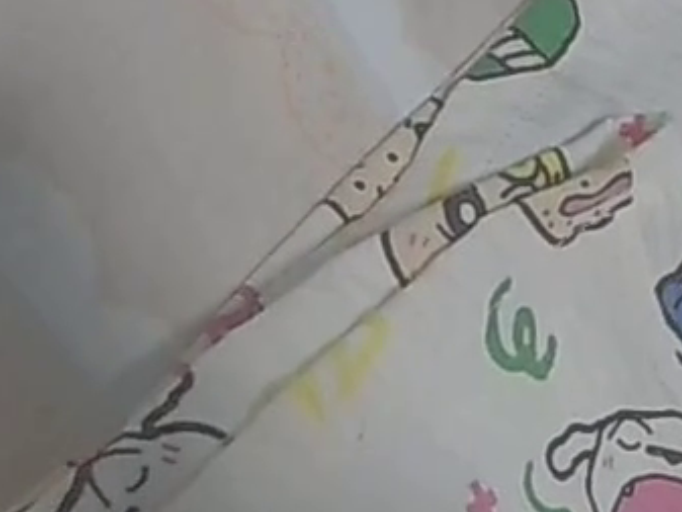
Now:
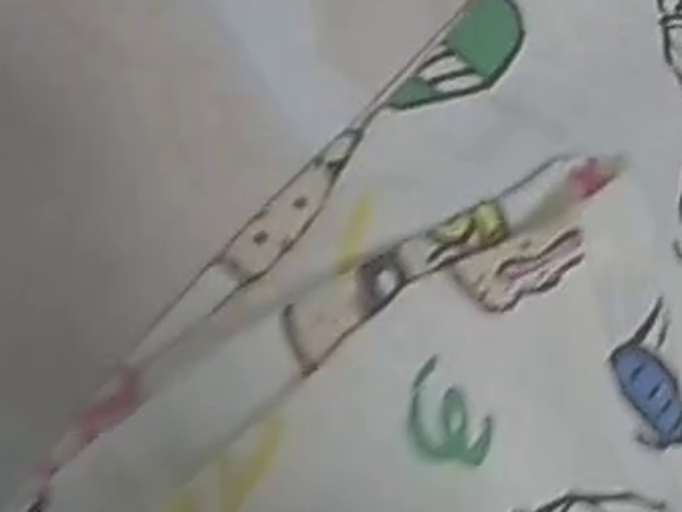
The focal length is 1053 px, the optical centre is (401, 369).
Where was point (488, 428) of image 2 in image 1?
[553, 346]
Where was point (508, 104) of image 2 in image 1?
[567, 79]
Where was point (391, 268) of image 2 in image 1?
[471, 201]
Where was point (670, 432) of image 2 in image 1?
out of view
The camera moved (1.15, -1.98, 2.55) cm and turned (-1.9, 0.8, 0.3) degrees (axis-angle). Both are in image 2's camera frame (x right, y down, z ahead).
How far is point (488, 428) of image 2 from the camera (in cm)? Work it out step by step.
In image 1: (553, 346)
Lens distortion: small
Corrected for the turn = (553, 346) rotated by (1.9, -0.8, -0.3) degrees = (538, 310)
Parallax in y = 310 - 428 = -118 px
Pixels from centre = 310 - 369 = -59 px
Depth = (focal length * move down - pixels from centre * move ahead) / parallax = (1053 * (-1.98) - (-59) * 2.55) / (-118) = (-2084.94 - (-150.45)) / (-118) = -1934.49 / (-118) = 16.4 cm
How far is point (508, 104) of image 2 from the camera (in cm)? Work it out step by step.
In image 1: (567, 79)
Lens distortion: too large to triangulate
Depth by eye: about 18.5 cm
